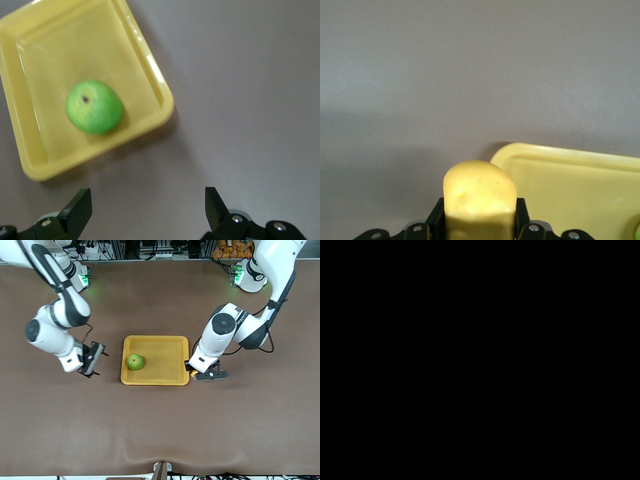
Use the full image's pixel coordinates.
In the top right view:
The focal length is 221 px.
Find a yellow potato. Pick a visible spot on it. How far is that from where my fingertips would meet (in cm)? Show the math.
Where the fingertips would meet: pixel (482, 219), depth ≈ 16.4 cm
Yellow potato: pixel (479, 207), depth ≈ 13.0 cm
Ahead = object depth - fingertip depth = 13.0 - 16.4 = -3.4 cm
Right of the fingertips ≈ 0.1 cm
Down from the fingertips ≈ -2.0 cm
Total distance = √(ahead² + right² + down²) = √((-3.4)² + 0.1² + (-2.0)²) = 3.9 cm
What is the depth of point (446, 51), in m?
0.258
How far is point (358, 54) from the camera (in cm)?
24.9
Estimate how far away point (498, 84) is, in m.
0.268
